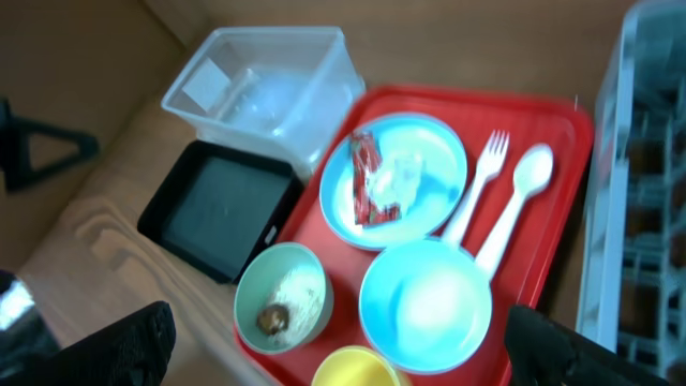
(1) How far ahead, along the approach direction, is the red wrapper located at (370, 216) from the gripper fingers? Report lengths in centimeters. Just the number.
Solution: 29
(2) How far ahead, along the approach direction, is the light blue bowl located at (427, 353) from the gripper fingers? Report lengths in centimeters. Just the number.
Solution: 16
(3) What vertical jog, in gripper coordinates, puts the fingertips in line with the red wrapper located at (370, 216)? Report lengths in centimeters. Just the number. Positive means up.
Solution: -13
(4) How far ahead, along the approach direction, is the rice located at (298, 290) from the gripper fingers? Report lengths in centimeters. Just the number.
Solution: 25
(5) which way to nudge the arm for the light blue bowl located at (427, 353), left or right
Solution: right
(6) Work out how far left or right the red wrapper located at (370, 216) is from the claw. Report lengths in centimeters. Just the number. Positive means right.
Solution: 3
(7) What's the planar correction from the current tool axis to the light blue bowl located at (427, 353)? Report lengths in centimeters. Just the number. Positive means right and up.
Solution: [8, -20]
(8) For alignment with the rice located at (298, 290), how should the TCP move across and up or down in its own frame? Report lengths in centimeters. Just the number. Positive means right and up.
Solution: [-5, -21]
